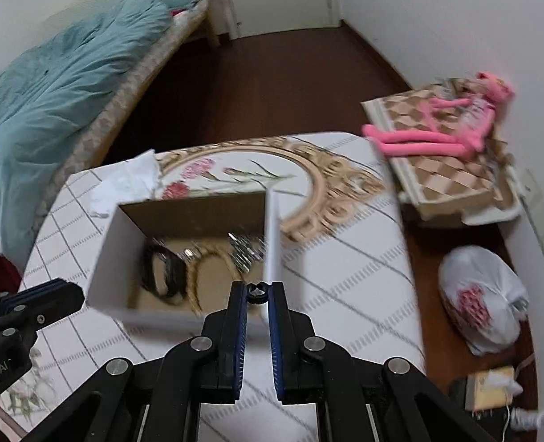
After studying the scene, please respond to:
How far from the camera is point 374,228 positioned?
0.961 ft

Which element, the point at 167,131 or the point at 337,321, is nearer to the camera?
the point at 337,321

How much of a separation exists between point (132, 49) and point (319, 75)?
40.63 inches

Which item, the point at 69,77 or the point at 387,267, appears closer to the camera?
the point at 387,267

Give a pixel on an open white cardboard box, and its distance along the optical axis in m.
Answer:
(105, 255), 0.247 m

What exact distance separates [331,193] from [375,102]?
66.0cm

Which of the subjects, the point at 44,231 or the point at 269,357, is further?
the point at 44,231

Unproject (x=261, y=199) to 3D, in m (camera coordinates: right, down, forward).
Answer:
(-0.009, -0.020, 0.261)

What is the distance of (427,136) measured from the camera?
655mm

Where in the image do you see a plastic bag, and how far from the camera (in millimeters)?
[481,296], 456 millimeters

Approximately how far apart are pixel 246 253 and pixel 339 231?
10.5 centimetres

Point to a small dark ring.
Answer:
[258,290]

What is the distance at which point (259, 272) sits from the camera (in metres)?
0.282

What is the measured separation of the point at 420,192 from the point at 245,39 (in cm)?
204.2

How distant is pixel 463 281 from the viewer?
0.532 m

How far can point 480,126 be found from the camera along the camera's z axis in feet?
1.689

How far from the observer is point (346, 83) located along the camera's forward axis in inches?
51.10

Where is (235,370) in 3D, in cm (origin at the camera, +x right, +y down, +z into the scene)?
(-1.0, 4.1, 6.8)

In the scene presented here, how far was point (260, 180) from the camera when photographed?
35.6 cm

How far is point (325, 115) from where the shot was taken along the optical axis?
114.8 cm
